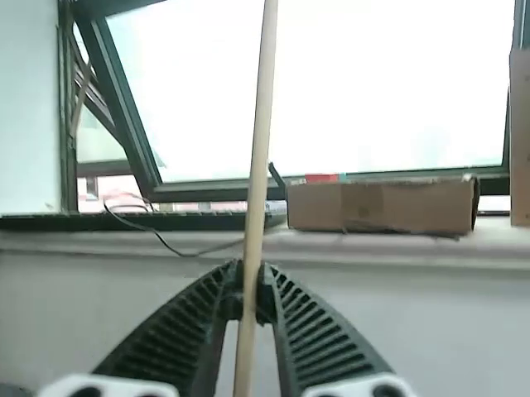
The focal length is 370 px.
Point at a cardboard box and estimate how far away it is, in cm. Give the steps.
Location: (381, 208)
Opposite edges: (287, 213), (477, 206)
Span in pixels = √((477 - 287)² + (213 - 206)²) = 190 px
Real span ≈ 18.7 cm
Distance = focal length × real span / span in pixels = 370 × 18.7 / 190 = 36.4 cm
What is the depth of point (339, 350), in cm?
8.8
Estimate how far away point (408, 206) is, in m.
0.363
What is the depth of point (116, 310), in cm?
54.1
